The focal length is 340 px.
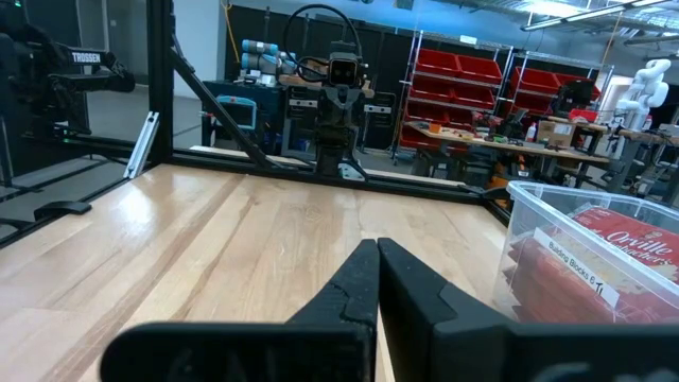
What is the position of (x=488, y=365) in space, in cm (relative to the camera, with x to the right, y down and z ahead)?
(1.7, 2.1, 4.0)

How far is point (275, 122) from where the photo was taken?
2.69 metres

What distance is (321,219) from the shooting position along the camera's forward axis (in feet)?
1.90

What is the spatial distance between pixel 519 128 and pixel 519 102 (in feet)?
1.68

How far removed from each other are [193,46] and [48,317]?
16.106 feet

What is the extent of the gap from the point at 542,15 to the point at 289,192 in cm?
518.1

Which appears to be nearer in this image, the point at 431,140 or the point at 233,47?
the point at 431,140

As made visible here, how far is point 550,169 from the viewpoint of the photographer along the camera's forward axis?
316.8 centimetres

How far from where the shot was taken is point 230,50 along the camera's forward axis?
4.43 metres

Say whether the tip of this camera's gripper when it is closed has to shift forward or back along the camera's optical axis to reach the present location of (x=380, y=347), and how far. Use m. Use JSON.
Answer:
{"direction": "forward", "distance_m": 0.213}

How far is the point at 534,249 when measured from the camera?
351 mm

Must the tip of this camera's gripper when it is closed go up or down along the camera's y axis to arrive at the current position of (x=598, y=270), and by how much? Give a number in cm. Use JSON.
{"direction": "down", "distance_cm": 4.3}

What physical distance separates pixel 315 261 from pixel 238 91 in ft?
7.73

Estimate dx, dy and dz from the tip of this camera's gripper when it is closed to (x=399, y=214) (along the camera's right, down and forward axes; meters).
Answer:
(0.099, 0.024, 0.538)

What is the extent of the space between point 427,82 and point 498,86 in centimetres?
74.0

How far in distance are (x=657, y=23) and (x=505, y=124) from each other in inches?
112.56

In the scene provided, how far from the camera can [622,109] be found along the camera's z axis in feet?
8.97

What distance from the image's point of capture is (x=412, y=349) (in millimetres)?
69

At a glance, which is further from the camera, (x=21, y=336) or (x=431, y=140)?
(x=431, y=140)

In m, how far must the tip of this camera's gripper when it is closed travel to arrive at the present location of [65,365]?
0.28

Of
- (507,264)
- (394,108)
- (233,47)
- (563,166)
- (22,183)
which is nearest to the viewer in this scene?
(507,264)

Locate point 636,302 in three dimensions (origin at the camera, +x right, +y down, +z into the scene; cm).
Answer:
(20.3, 7.6, 23.4)

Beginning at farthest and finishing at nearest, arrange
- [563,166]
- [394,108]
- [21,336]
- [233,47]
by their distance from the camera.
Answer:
[233,47]
[563,166]
[394,108]
[21,336]

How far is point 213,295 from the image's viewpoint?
1.167 feet

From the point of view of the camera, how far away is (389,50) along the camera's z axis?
13.443ft

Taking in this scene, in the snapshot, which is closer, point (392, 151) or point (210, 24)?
point (392, 151)

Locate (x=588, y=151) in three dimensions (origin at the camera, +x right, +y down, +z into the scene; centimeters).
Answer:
(241.8, -40.2, 332.6)
